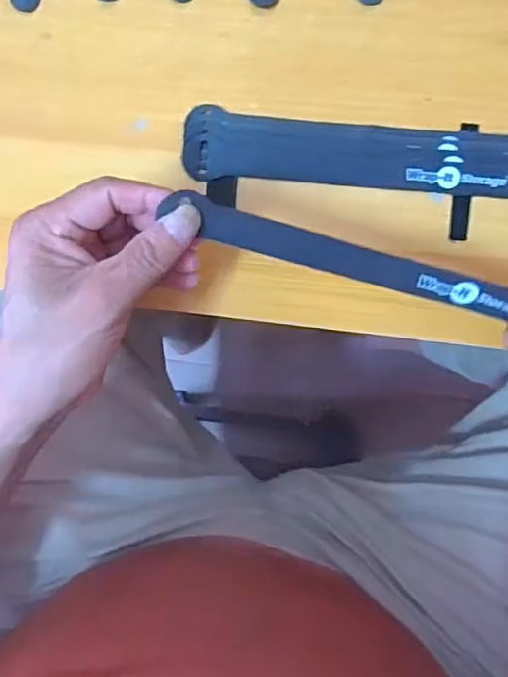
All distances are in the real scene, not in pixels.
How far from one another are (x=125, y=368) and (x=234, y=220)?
0.673 ft

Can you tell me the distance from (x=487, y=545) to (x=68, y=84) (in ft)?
1.35

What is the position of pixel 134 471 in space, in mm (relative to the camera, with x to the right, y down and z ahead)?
(-85, 91, 414)

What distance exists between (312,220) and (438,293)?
0.09 m

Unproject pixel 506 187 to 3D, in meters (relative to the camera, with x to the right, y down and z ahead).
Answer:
(0.148, -0.090, 0.330)

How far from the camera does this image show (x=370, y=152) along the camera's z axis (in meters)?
0.33

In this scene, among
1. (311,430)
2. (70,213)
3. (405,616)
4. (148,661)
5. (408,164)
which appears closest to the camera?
(70,213)

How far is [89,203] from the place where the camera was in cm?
25.9

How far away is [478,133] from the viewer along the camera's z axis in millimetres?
329

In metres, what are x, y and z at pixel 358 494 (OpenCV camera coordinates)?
(0.078, 0.114, 0.454)

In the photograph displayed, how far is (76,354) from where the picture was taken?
0.26 metres

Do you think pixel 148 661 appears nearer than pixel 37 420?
No

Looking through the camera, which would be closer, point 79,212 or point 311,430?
point 79,212

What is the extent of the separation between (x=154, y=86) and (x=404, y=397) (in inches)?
24.12

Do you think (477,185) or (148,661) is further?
(477,185)

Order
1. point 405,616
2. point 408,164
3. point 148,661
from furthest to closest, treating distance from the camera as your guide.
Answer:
1. point 405,616
2. point 408,164
3. point 148,661

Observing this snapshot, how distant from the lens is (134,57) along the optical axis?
0.34 meters

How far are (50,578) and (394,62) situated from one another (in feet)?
1.27

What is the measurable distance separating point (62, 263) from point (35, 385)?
0.185 feet

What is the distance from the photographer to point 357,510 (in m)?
0.45

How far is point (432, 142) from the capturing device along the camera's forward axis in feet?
1.08

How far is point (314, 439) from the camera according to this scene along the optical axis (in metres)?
0.88

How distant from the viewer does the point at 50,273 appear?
0.25 metres
